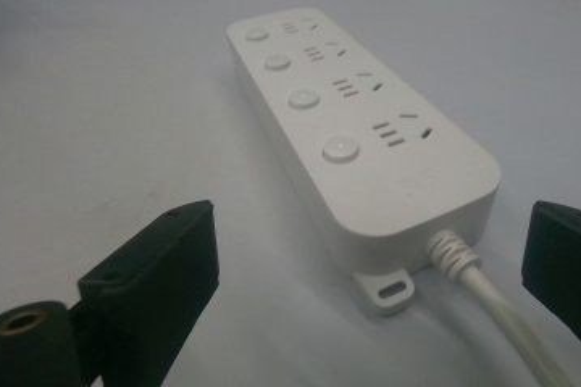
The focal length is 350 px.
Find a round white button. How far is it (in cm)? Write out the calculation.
Position in the image: (341, 147)
Edge pixels: (323, 149), (359, 149)
Span in pixels = 359 − 323 = 36 px
True span ≈ 1.4 cm
Distance = focal length × true span ÷ span in pixels = 350 × 1.4 ÷ 36 = 13.6 cm
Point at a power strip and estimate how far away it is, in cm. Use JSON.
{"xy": [394, 174], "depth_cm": 13.1}
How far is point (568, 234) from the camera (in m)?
0.078
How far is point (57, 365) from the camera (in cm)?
4.8
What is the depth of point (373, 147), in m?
0.142
